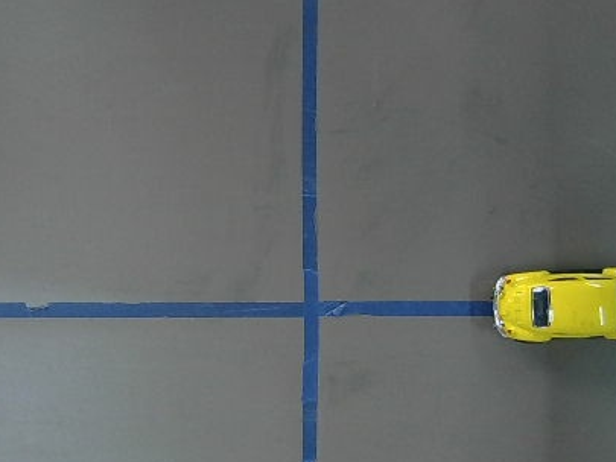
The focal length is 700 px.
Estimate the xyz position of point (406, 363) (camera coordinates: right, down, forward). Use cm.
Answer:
(6.7, 9.1, 48.2)

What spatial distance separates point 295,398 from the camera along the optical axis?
473 millimetres

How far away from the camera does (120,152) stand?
1.538 ft

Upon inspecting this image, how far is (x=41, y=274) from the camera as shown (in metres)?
0.460

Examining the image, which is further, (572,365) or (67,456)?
(572,365)

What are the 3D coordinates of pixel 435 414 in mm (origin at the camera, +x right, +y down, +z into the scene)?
(87, 126, 482)

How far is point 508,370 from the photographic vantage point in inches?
19.25

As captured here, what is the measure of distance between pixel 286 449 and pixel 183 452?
7.0cm

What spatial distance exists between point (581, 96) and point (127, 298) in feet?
1.115

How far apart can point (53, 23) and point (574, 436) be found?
0.452 meters

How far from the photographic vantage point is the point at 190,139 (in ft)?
1.555

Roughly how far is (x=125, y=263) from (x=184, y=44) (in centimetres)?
15.3

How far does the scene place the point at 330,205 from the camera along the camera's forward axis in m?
0.481

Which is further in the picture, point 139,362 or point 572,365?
point 572,365

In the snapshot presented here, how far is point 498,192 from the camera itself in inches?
19.44

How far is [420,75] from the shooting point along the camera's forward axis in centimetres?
49.2

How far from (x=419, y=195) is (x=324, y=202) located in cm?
6.5

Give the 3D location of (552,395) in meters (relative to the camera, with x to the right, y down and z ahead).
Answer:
(0.168, 0.114, 0.491)

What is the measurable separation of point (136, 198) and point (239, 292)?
3.71 inches

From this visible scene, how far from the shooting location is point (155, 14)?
0.475 metres
